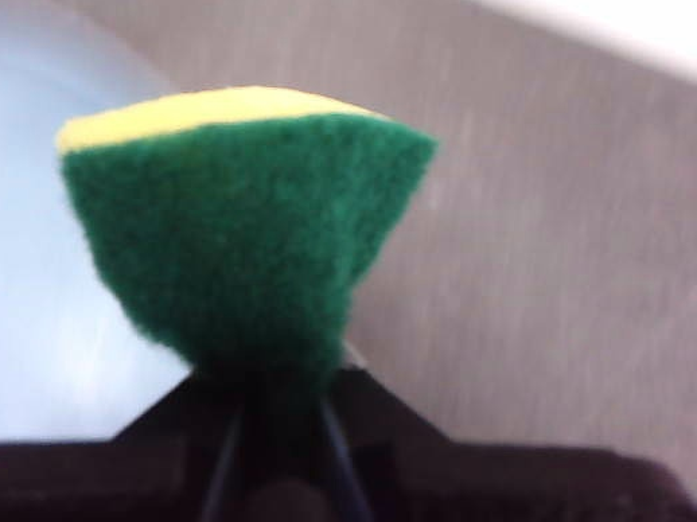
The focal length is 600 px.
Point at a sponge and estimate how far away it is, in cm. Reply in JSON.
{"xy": [237, 209], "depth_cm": 8.2}
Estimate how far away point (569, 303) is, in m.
0.443
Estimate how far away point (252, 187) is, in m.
0.081
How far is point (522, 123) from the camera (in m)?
0.550
